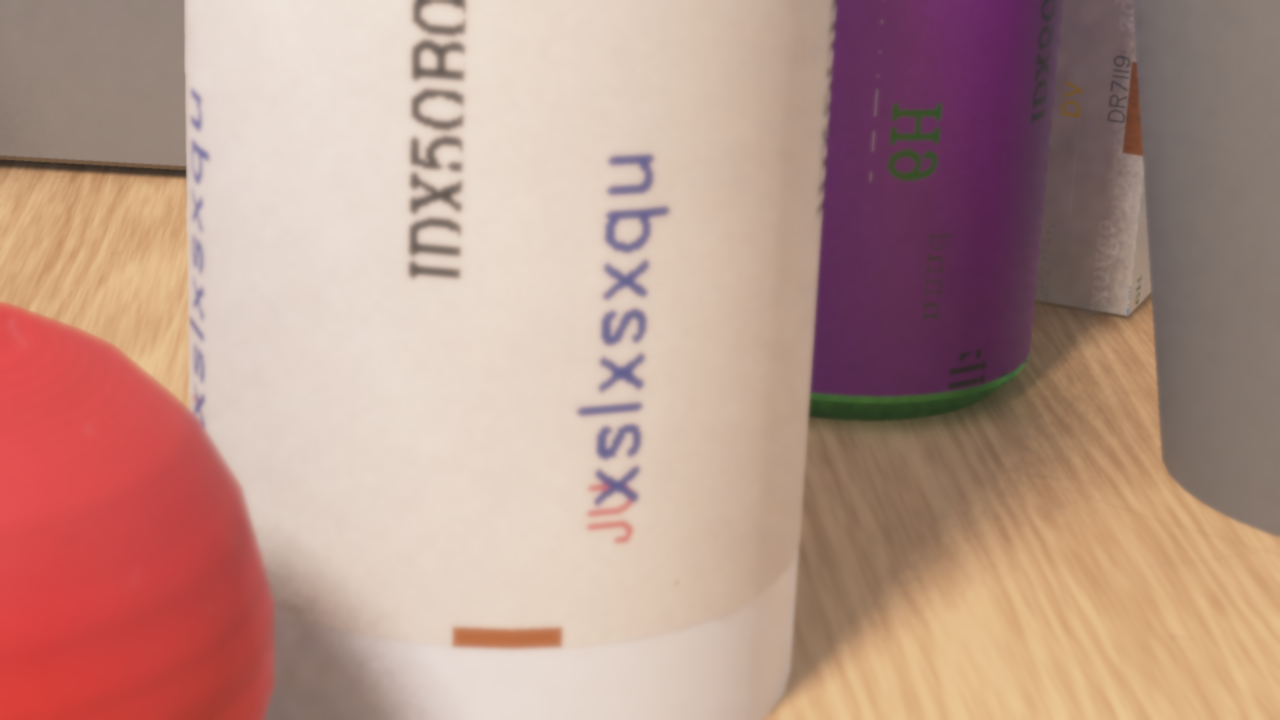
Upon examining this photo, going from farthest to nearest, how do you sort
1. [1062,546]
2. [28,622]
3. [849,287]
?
[849,287], [1062,546], [28,622]

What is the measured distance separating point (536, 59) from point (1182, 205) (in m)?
0.117

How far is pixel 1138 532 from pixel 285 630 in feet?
0.384

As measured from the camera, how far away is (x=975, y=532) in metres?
0.327

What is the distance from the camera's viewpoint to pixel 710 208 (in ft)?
0.813

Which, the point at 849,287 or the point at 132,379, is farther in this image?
the point at 849,287

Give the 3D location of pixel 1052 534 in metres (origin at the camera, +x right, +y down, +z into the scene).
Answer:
(0.050, 0.021, 0.327)

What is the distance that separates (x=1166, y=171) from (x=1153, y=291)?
0.069 ft

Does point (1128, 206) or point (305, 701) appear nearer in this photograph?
point (305, 701)

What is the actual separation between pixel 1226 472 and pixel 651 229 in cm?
11.6

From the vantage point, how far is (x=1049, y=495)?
33.9cm

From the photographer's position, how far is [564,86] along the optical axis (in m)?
0.238

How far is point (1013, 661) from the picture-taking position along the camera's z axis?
292 millimetres

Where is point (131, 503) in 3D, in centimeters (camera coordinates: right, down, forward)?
(-3.9, 1.1, 20.3)

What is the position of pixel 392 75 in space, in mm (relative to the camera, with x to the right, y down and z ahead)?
(-22, -25, 238)

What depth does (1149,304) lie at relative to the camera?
1.370 ft

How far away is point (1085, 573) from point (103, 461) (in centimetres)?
14.7

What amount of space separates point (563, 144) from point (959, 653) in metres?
0.086

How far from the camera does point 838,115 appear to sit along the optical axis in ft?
1.130

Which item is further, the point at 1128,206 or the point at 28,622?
the point at 1128,206

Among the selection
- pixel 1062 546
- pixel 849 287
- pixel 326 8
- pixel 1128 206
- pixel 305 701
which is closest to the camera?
pixel 326 8

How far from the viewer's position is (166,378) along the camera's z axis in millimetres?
366

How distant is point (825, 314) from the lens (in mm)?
353
